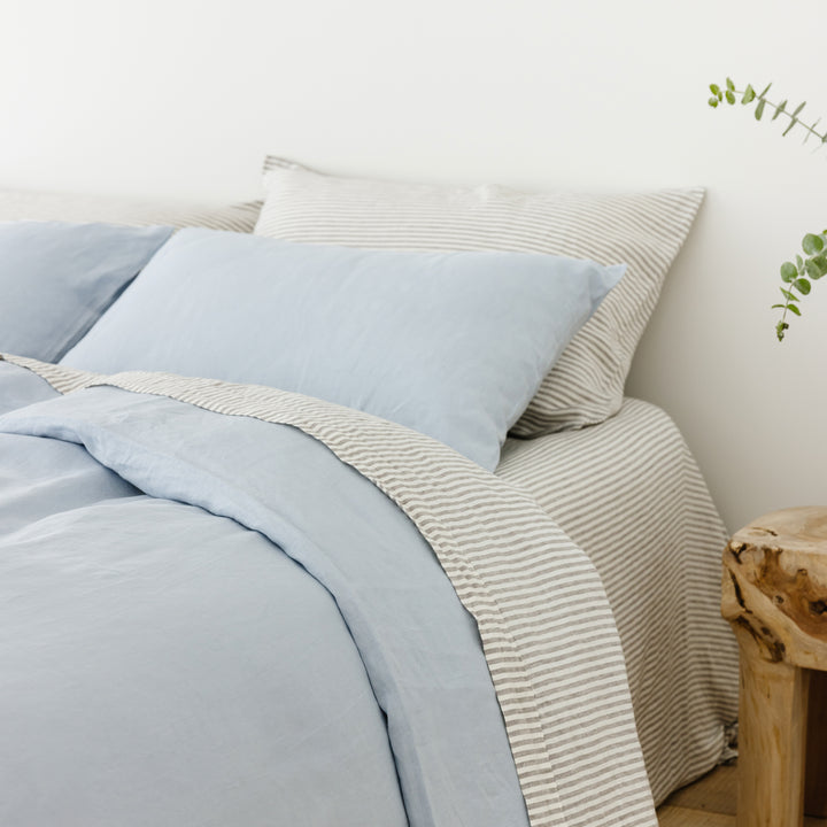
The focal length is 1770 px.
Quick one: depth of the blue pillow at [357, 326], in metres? Maybe 2.444 metres.
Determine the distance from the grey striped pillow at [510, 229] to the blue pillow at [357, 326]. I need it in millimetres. 387 millimetres or so.
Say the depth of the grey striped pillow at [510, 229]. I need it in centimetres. I'd estimate 271.3 centimetres.
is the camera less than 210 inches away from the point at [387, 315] yes
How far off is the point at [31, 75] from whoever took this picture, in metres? The point at [31, 75] sits about 3.489 metres away.
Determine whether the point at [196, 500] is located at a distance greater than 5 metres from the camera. no
